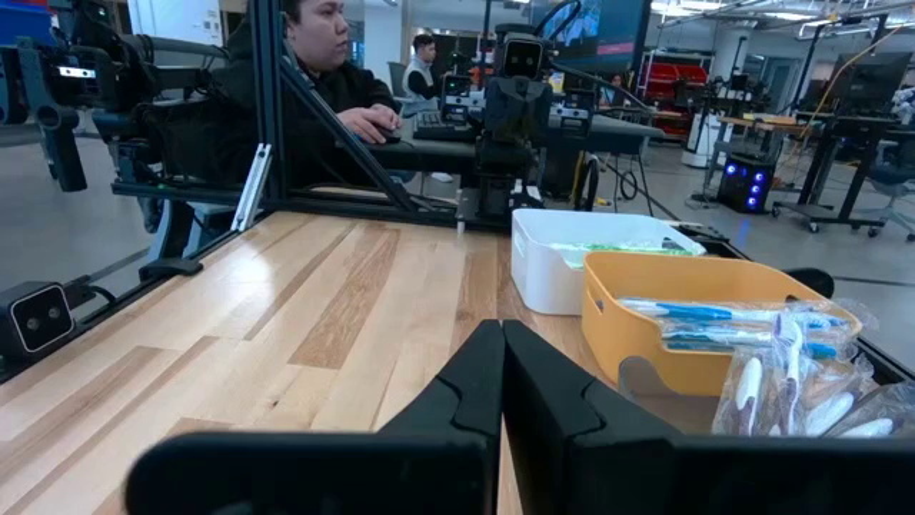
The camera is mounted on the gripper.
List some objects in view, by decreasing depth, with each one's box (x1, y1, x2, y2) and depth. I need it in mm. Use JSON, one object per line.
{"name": "black computer tower", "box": [718, 154, 775, 213], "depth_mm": 4525}
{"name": "computer monitor", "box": [828, 52, 912, 113], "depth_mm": 3852}
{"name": "computer monitor", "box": [530, 0, 651, 73], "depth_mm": 971}
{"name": "white plastic bin", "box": [512, 209, 706, 315], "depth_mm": 490}
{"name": "wrapped toothbrush", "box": [662, 322, 846, 359], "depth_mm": 392}
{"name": "yellow plastic bin", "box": [582, 252, 828, 396], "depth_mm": 380}
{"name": "black camera", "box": [0, 282, 74, 362], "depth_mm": 357}
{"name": "wrapped toothbrush", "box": [619, 298, 854, 330], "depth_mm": 357}
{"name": "wrapped toothbrush", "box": [801, 356, 876, 438], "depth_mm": 294}
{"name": "wrapped toothbrush", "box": [825, 382, 915, 439], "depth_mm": 281}
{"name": "wrapped toothbrush", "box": [712, 348, 771, 436], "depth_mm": 280}
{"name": "wrapped toothbrush", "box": [761, 312, 815, 436], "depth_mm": 266}

